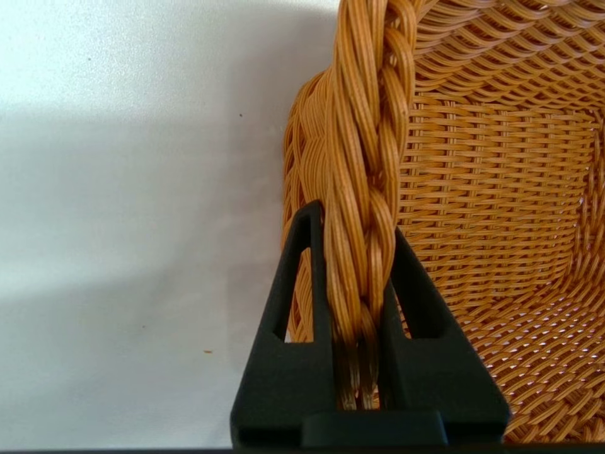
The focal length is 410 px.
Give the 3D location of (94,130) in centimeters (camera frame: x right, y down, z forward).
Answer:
(-6.7, -3.1, 13.2)

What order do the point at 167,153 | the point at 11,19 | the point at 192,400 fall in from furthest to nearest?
the point at 192,400
the point at 167,153
the point at 11,19

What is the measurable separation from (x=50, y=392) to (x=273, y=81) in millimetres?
140

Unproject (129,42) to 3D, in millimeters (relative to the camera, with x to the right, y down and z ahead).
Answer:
(-55, -59, 132)

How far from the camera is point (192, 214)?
0.511 feet

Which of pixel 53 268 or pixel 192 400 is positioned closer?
pixel 53 268

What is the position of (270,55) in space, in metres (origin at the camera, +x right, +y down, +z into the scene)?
(-0.012, -0.066, 0.157)

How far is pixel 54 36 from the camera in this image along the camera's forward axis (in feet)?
0.399

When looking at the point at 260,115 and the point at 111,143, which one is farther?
the point at 260,115

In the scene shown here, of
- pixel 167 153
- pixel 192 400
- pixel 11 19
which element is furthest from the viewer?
pixel 192 400

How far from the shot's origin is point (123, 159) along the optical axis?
13.9cm

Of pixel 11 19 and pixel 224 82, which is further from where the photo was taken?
pixel 224 82

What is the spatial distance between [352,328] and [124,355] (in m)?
0.109

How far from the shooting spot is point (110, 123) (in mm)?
134

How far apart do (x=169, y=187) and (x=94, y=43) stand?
0.165 ft

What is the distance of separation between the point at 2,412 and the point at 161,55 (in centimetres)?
13.1

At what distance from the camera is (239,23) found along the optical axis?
14.8 centimetres

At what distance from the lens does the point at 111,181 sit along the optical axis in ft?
0.455

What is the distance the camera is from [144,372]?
0.160 meters

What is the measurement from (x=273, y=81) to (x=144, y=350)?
116 millimetres

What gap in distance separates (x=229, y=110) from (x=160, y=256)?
0.060 metres

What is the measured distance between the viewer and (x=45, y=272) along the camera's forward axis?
0.441 ft

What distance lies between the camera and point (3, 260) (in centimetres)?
12.8
